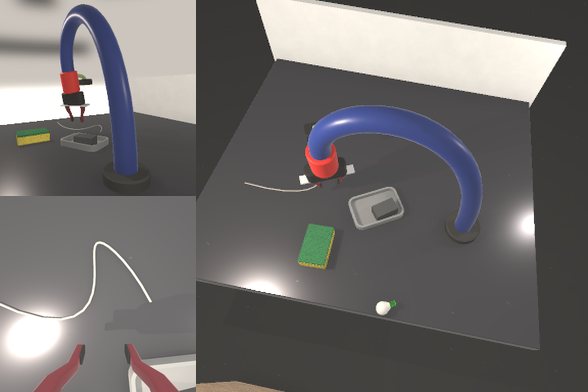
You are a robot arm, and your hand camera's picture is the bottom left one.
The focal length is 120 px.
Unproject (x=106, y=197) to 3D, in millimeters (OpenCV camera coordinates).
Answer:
(13, -148, 183)

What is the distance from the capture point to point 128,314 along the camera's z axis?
0.18 m

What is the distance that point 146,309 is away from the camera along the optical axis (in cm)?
17.5

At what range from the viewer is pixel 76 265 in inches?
7.10

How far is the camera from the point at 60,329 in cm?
17.8

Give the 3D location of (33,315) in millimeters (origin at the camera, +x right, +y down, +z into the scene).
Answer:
(-92, 31, 176)

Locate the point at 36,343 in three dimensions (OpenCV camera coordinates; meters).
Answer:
(-0.088, 0.071, 0.178)

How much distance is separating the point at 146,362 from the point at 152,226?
20.1 centimetres

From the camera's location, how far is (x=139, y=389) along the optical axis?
0.552ft

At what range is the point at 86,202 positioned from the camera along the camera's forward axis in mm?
184

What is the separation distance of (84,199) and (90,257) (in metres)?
0.09

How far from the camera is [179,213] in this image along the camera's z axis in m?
0.18

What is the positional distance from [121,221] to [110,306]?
0.13 metres

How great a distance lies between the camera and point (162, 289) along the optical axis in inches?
6.91

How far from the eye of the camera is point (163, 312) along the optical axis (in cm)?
17.4

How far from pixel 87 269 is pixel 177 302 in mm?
144
